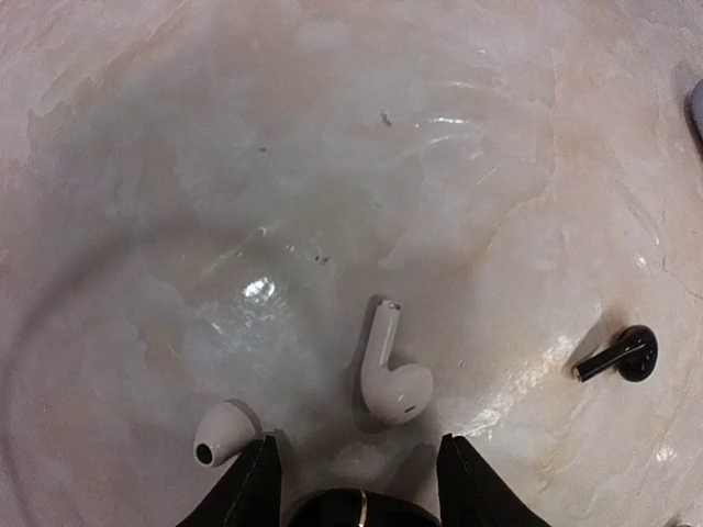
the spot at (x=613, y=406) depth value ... 10.5 centimetres
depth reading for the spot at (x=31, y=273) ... 9.7 centimetres
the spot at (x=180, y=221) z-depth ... 10.2 centimetres
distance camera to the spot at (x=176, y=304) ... 10.0 centimetres
